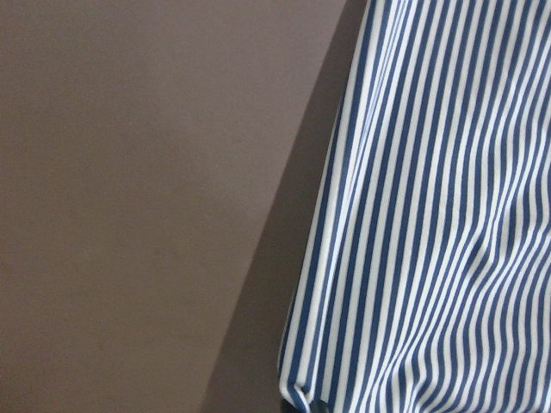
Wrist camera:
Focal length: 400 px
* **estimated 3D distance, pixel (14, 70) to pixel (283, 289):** 14.5 centimeters
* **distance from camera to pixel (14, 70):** 16.1 centimeters
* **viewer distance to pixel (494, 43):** 18.9 centimeters
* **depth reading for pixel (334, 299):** 17.9 centimeters
